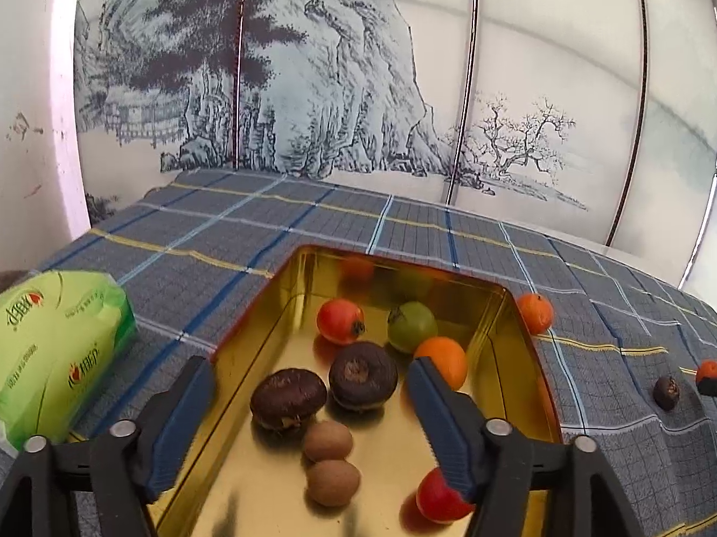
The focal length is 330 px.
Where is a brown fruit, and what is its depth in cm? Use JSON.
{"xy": [333, 480], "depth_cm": 12.5}
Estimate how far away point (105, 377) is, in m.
0.18
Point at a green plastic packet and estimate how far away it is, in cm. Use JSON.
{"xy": [42, 346], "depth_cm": 13.0}
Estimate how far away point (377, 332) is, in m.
0.25
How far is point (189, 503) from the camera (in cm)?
12.4
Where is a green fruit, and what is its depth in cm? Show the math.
Location: (410, 322)
Edges: (389, 341), (430, 310)
Size in the image = √((430 − 389)² + (341 − 310)²) = 51 px
Real size ≈ 3.6 cm
Depth = focal length × real size / size in the image = 330 × 3.6 / 51 = 23.3 cm
